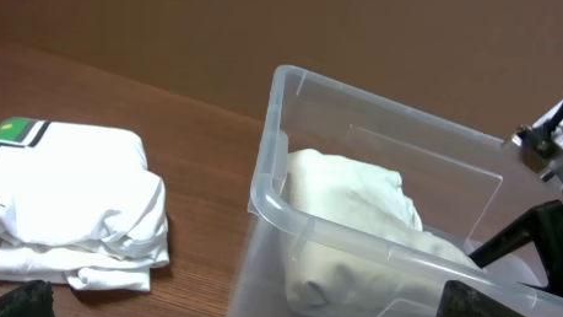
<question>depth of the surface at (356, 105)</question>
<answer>0.438 m.</answer>
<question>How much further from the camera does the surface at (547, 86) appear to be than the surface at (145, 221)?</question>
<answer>0.294 m.</answer>
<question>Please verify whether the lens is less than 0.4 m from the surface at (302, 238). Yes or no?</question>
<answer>Yes.</answer>
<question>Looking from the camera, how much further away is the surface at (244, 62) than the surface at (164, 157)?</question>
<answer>0.131 m.</answer>
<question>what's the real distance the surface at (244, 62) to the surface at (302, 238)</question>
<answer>0.412 m.</answer>
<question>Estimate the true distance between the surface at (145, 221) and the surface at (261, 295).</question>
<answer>0.111 m.</answer>
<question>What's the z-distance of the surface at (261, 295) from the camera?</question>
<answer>0.244 m.</answer>
